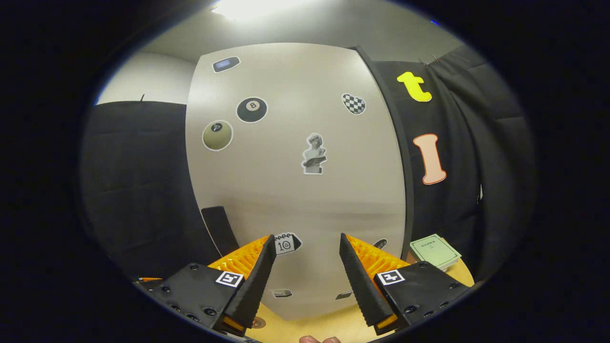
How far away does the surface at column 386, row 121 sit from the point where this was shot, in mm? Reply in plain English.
From the lens, the surface at column 386, row 121 is about 263 mm away.

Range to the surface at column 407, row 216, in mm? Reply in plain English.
From where the picture was taken, the surface at column 407, row 216 is about 273 mm away.

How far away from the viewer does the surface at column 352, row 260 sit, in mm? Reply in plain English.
The surface at column 352, row 260 sits 98 mm from the camera.

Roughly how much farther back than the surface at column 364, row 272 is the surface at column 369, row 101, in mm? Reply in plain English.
Compared with the surface at column 364, row 272, the surface at column 369, row 101 is farther from the lens by 185 mm.

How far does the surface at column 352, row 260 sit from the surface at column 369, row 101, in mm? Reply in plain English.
The real-world distance between the surface at column 369, row 101 and the surface at column 352, row 260 is approximately 310 mm.

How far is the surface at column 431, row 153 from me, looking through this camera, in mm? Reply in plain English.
Relative to the camera, the surface at column 431, row 153 sits at a depth of 665 mm.

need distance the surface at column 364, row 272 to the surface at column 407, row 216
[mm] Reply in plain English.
A string stretched from the surface at column 364, row 272 to the surface at column 407, row 216 would measure 275 mm.

